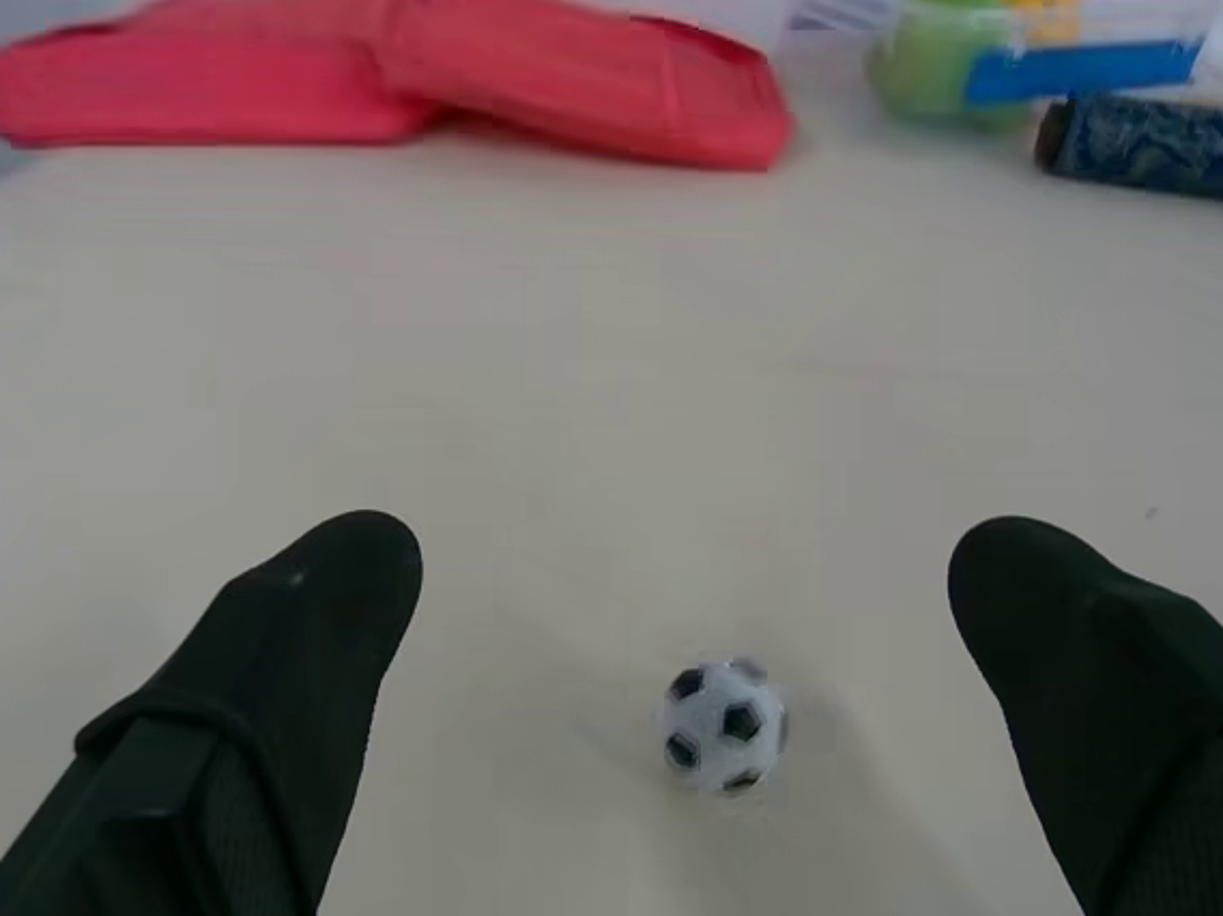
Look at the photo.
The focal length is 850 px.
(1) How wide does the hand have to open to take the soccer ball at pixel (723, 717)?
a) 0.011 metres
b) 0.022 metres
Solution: b) 0.022 metres
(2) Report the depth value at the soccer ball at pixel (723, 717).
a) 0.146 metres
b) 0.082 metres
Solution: a) 0.146 metres
